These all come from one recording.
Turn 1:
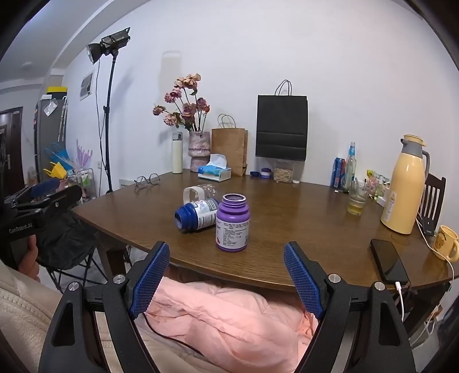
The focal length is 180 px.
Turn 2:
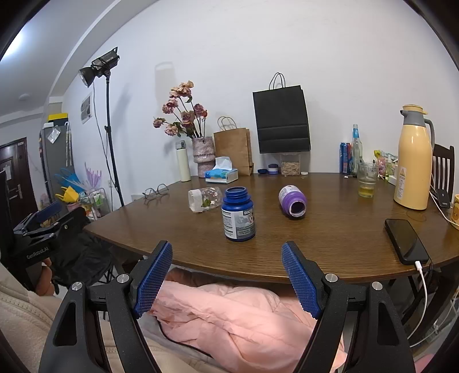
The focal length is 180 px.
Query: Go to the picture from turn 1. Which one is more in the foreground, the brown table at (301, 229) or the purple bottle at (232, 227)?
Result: The purple bottle.
